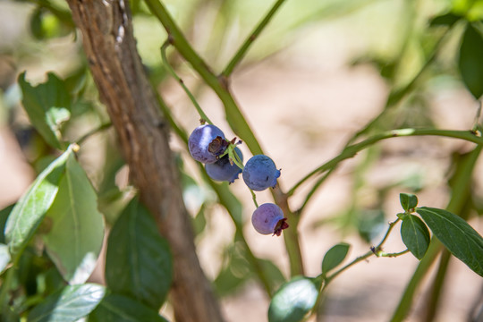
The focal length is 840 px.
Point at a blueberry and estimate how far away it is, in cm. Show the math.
Position in the image: (207, 143)
Edge pixels: (196, 159), (216, 127)
Size in pixels = sqrt((216 - 196)**2 + (159 - 127)**2) = 38 px
Real size ~ 1.2 cm
Distance = focal length * real size / size in pixels = 840 * 1.2 / 38 = 26.5 cm
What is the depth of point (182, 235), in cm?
36.8
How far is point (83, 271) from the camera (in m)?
0.325
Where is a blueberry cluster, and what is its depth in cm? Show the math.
Position in the image: (231, 169)
Edge pixels: (197, 127), (287, 226)
Size in pixels = sqrt((287 - 197)**2 + (226 - 127)**2) = 134 px
Real size ~ 4.4 cm
Distance = focal length * real size / size in pixels = 840 * 4.4 / 134 = 27.6 cm
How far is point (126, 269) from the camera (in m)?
0.343
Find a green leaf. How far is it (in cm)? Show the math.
Position in the image: (74, 225)
Edge pixels: (73, 156), (73, 283)
Size in pixels = 283 - 156 = 127 px
Real size ~ 5.0 cm
Distance = focal length * real size / size in pixels = 840 * 5.0 / 127 = 33.1 cm
